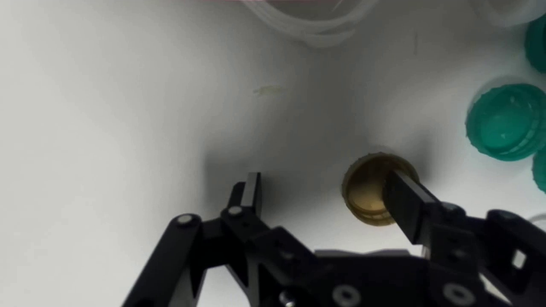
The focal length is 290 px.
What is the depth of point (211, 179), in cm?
15.9
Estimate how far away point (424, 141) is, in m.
0.161
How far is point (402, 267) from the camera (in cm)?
8.4
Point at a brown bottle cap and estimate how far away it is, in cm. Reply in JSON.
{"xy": [362, 193], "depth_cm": 16.4}
